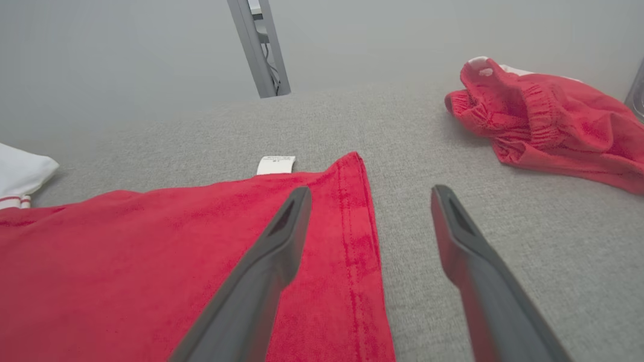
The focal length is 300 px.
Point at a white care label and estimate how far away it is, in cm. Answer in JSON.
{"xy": [273, 164], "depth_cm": 23.9}
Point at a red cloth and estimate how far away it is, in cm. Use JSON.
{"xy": [107, 267], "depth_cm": 17.5}
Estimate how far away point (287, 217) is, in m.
0.091
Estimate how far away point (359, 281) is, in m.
0.158
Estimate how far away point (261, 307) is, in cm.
6.7
